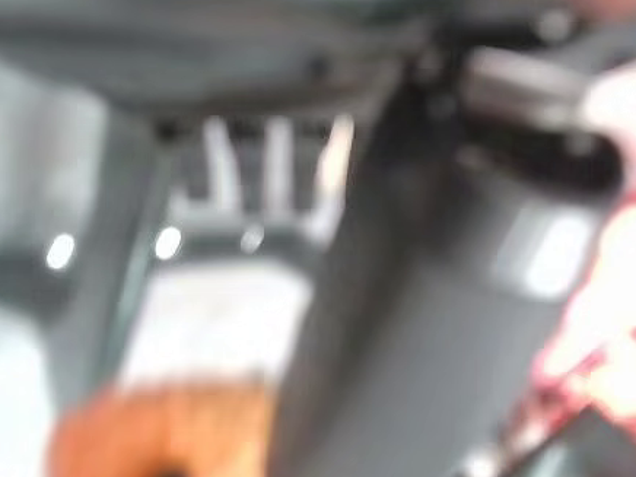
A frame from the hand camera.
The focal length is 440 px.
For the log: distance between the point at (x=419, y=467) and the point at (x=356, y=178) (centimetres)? 4.7 cm
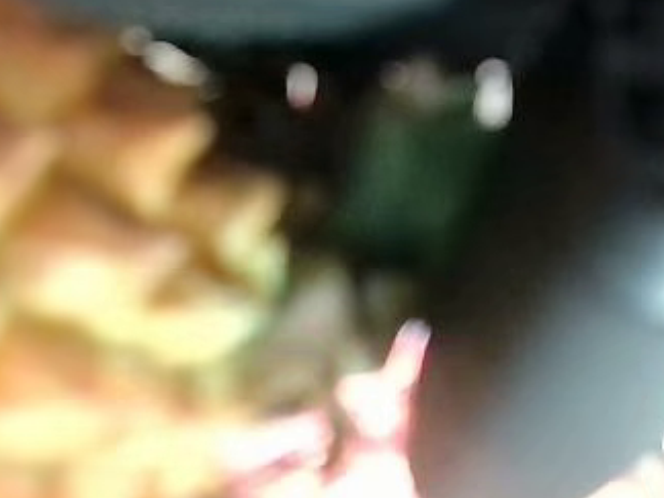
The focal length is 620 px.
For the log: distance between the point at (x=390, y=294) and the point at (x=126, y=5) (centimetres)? 4.8 cm
